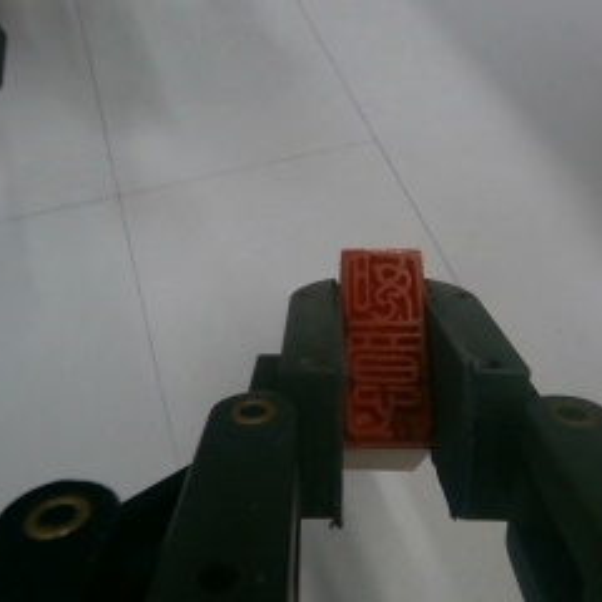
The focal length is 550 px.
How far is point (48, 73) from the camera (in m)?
0.21
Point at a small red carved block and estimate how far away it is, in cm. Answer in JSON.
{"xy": [387, 405], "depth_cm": 8.8}
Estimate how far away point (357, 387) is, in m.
0.09
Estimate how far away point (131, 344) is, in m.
0.15
